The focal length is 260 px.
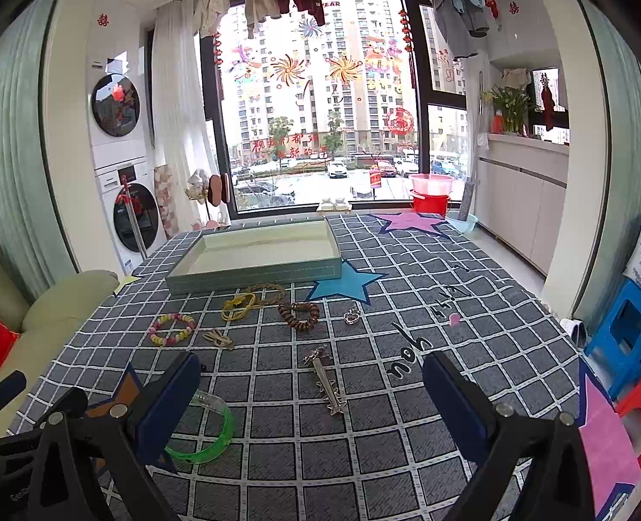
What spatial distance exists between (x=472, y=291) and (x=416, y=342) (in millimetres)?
148

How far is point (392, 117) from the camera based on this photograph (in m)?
1.979

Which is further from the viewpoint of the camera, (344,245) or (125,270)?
(125,270)

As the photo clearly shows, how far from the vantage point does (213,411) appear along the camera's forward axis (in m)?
0.201

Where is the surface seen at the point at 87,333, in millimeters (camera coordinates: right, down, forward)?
(-393, 115, 301)

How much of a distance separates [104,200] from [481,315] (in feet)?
5.972

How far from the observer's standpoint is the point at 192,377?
3.43 inches

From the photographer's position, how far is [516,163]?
1397 mm

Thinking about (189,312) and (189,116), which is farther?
(189,116)

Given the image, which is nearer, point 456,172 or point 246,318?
point 246,318

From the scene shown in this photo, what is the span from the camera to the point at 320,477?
0.145 m

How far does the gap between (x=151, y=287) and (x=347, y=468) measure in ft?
1.499

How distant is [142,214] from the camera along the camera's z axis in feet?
5.240

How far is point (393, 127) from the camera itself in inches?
79.72

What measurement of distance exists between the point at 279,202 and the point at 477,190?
5.916 ft

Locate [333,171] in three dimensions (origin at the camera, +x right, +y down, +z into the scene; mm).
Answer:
(120, -784, 2219)

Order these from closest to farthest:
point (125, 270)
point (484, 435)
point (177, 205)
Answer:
point (484, 435)
point (125, 270)
point (177, 205)

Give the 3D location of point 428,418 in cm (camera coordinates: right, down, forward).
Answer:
(9.5, 13.3, 18.3)

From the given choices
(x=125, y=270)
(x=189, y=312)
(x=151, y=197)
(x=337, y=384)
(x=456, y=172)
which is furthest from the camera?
(x=456, y=172)

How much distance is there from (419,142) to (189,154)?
1977 millimetres

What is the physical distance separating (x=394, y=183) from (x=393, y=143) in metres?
0.366

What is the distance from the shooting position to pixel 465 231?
1.970m

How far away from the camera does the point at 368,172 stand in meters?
2.217
